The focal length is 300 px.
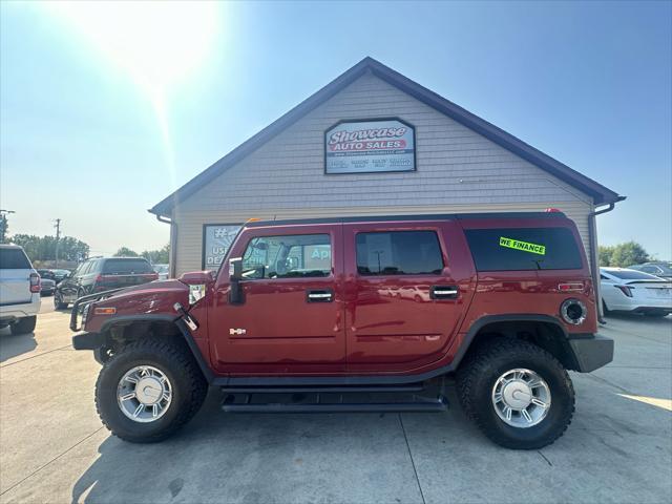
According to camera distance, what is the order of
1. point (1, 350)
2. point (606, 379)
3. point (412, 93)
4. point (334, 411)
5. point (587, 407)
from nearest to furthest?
point (334, 411)
point (587, 407)
point (606, 379)
point (1, 350)
point (412, 93)

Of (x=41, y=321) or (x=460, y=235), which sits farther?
(x=41, y=321)

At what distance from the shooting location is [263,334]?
108 inches

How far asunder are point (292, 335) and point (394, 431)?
1.34 meters

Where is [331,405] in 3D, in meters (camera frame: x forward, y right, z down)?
(2.61, -0.04, 1.34)

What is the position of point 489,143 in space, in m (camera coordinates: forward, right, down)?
(7.66, 3.91, -2.76)

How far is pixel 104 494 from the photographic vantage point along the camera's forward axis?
7.06 feet

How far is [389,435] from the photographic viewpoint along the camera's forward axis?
279 cm

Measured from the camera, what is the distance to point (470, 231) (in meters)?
2.86

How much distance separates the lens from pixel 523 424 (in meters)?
2.64

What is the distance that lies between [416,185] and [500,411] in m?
5.88

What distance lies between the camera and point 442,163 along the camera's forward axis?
7.70 metres

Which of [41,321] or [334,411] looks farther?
[41,321]

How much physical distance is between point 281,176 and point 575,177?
7147 mm

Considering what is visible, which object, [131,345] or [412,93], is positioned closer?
[131,345]

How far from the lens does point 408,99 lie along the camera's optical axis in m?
7.97

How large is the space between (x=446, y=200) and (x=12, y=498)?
8.06m

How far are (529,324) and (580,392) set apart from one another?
1783 mm

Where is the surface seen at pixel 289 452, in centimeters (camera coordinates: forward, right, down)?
(257, -40, 171)

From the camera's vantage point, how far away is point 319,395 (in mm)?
2861

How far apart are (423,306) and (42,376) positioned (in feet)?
17.5

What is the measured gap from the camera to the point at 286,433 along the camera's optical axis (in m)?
2.85

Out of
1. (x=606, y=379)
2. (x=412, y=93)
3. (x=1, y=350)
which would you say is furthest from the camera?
(x=412, y=93)
